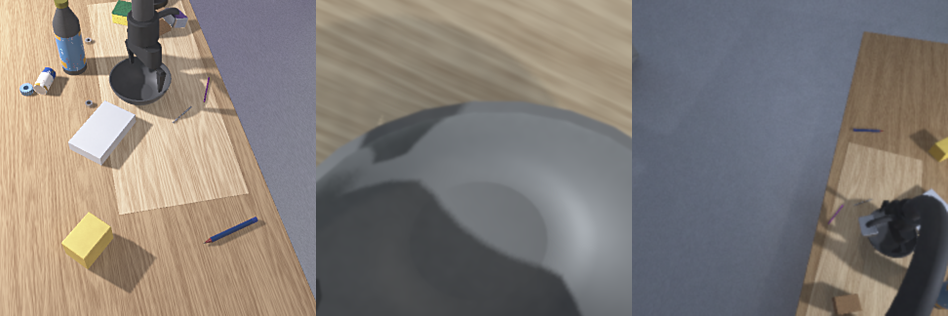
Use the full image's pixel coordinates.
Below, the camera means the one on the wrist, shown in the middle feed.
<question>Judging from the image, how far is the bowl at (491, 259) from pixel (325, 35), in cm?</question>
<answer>~11.2 centimeters.</answer>
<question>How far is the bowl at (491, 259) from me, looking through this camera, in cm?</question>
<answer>~17.8 centimeters.</answer>
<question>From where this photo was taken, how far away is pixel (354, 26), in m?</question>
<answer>~0.146 meters.</answer>
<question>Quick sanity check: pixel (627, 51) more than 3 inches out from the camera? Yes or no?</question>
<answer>Yes.</answer>
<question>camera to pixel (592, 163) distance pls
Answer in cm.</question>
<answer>~14.2 centimeters.</answer>
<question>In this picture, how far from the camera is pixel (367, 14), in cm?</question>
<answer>~14.4 centimeters.</answer>
